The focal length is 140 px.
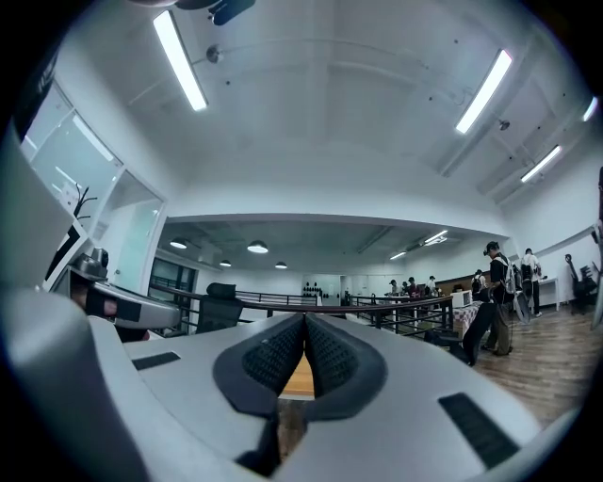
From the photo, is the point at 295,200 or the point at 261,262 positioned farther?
the point at 261,262

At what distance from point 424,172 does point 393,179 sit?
102.4cm

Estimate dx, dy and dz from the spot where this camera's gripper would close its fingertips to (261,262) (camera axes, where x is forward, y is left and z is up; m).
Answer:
(7.449, 2.353, -0.972)

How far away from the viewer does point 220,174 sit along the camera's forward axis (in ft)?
7.762

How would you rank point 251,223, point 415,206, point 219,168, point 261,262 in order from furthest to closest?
1. point 261,262
2. point 251,223
3. point 219,168
4. point 415,206

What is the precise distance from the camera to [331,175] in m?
2.309

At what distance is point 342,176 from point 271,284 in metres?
6.480

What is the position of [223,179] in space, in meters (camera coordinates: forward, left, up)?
(2.327, 1.510, 1.196)

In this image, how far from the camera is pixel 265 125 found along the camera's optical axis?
2389 mm

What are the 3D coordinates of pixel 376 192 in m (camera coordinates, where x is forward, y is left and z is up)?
(2.208, -1.214, 0.866)

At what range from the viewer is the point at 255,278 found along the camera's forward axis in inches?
290.00

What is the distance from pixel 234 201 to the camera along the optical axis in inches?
85.52

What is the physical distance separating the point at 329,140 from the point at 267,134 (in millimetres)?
1302

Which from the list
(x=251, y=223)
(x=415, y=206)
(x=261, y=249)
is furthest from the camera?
(x=251, y=223)

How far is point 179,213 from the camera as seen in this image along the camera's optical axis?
2.151m

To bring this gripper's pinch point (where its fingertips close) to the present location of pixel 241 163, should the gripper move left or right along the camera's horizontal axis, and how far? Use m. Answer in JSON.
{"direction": "left", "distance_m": 1.215}

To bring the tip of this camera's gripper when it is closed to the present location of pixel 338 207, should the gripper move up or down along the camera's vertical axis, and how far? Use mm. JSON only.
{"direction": "up", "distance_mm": 596}

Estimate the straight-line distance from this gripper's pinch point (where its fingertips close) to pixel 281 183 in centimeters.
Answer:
243.0

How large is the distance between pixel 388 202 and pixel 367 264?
5760mm

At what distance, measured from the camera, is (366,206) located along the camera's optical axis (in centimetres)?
210.4

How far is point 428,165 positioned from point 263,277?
26.223ft

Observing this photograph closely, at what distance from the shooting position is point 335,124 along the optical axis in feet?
7.359

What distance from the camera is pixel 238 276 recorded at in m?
7.352

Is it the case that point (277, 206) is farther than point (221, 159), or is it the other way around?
point (221, 159)

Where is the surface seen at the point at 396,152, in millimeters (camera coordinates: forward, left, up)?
(2489, -1982, 1968)

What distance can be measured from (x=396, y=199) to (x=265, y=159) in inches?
97.51

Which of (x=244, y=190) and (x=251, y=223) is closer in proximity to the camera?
(x=244, y=190)
